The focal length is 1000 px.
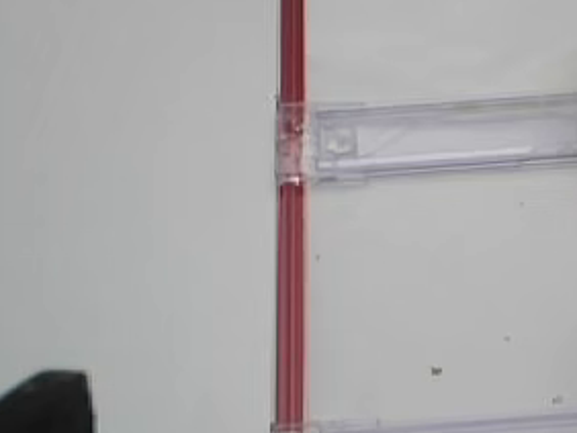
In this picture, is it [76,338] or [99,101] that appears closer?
[76,338]

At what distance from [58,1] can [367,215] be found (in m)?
0.186

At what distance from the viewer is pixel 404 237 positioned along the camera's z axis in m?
0.381

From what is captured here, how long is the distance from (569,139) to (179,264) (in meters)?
0.162

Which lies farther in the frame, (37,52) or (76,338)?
(37,52)

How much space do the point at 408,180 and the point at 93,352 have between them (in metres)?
0.134

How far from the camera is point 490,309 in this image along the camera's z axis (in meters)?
0.360

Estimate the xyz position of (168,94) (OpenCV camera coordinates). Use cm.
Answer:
(-5.0, -5.2, 43.5)

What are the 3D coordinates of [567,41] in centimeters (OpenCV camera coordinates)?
(12.0, -7.6, 42.3)

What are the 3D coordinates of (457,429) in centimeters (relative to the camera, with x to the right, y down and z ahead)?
(5.7, 7.3, 33.7)

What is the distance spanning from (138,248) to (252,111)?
76 millimetres

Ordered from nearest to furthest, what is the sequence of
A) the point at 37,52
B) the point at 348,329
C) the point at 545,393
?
the point at 545,393 < the point at 348,329 < the point at 37,52

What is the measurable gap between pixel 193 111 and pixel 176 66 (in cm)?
2.7

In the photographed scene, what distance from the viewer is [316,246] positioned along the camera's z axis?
1.260ft

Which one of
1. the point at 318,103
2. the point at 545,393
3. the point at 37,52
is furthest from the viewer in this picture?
the point at 37,52

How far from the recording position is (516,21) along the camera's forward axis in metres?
0.432

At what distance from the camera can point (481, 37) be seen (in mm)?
429

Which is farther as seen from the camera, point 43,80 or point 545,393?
point 43,80

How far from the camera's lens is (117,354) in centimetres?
37.1

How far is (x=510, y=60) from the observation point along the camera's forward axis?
421 millimetres

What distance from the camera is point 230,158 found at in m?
0.412

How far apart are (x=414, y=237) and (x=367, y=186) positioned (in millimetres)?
30

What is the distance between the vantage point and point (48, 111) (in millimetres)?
438
